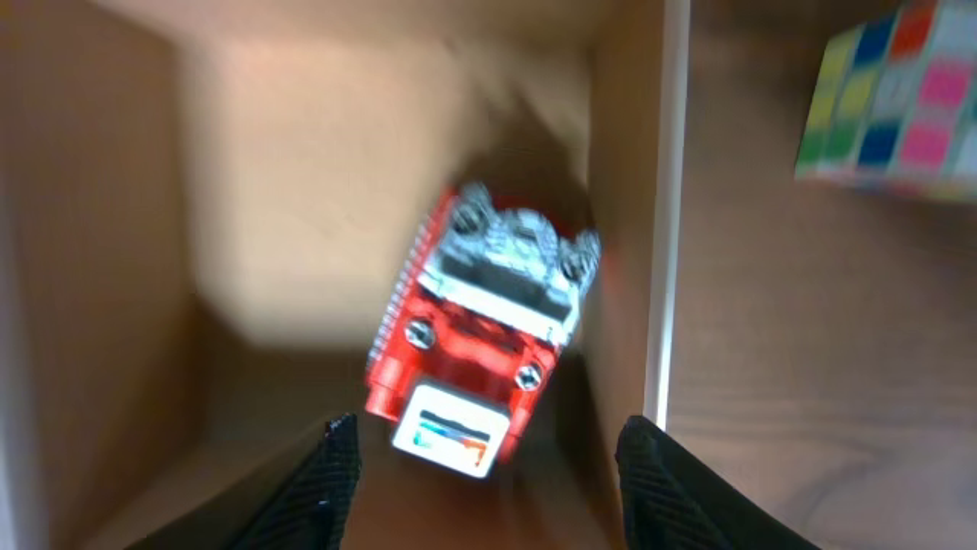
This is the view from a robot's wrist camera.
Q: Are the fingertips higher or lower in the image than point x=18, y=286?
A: In the image, the fingertips appear lower than point x=18, y=286.
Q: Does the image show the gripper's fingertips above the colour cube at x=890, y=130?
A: Nope.
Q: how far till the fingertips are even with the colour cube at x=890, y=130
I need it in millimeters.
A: 103 millimeters in the pointing direction.
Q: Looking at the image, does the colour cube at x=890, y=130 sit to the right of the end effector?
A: yep
